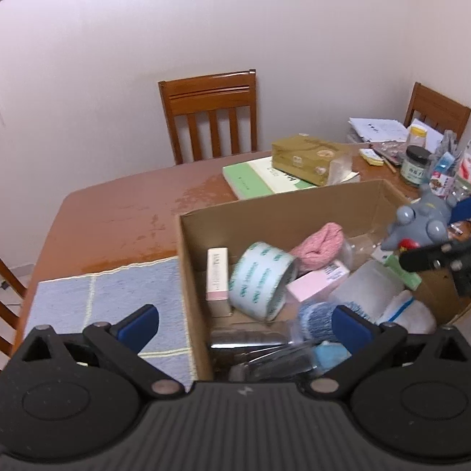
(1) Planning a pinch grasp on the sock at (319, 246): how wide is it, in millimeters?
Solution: About 43 mm
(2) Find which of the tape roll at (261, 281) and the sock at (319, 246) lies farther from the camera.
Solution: The sock
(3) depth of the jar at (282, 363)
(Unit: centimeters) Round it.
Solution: About 23 cm
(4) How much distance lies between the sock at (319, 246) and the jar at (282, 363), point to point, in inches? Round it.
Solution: About 6 in
